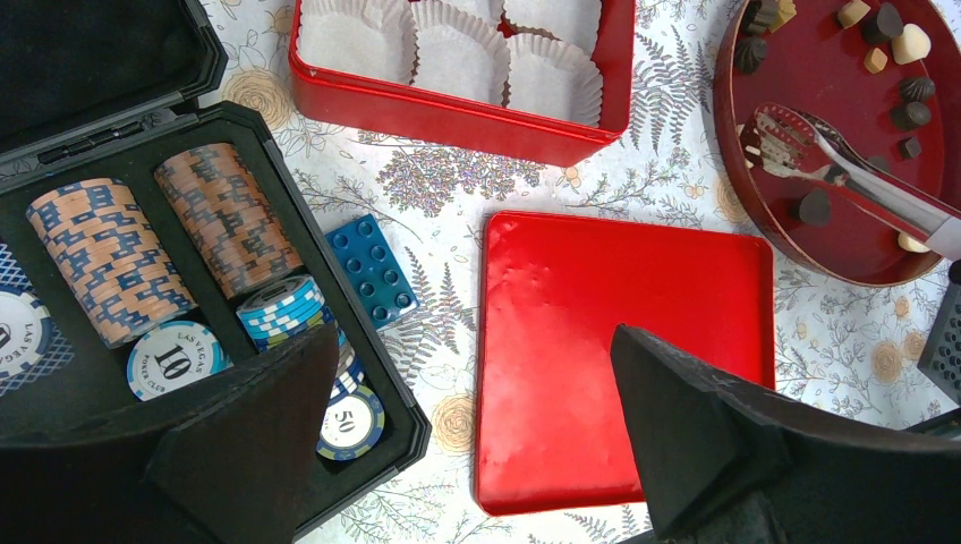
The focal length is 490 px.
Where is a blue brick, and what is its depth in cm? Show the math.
Location: (373, 271)
Edges: (348, 223), (397, 318)
Span in the image = sqrt((397 - 348)^2 + (318 - 223)^2) = 107 px
True span: about 6.3 cm
Depth = focal length * true span / span in the image = 490 * 6.3 / 107 = 28.9 cm
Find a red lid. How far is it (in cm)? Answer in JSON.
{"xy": [572, 363], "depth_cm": 34.6}
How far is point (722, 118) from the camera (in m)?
0.388
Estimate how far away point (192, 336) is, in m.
0.229
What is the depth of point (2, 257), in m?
0.217
